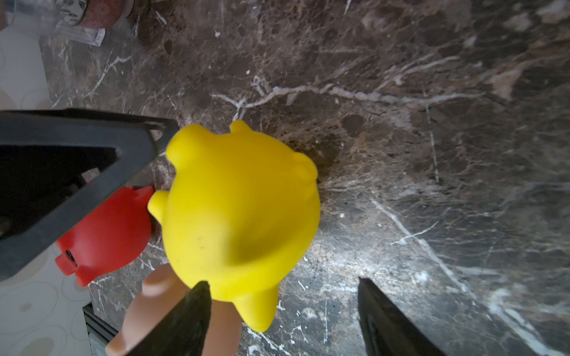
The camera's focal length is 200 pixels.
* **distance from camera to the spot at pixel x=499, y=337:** 13.0 centimeters.
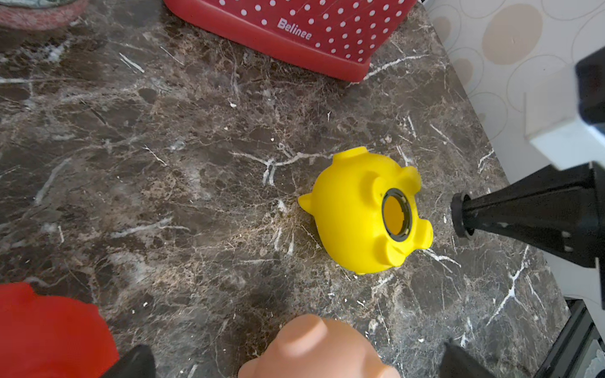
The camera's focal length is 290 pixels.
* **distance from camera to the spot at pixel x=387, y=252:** 24.1 centimeters.
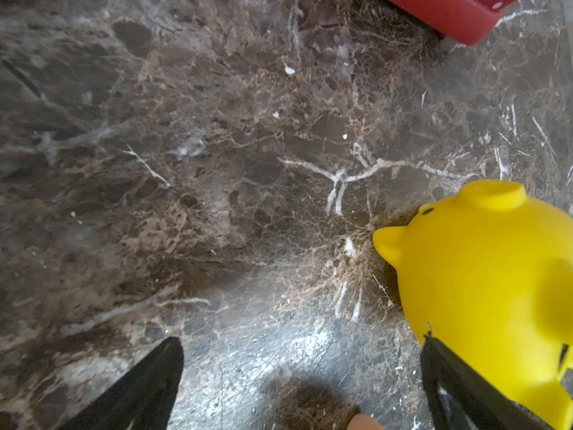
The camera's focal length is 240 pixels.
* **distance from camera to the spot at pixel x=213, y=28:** 14.2 centimeters.
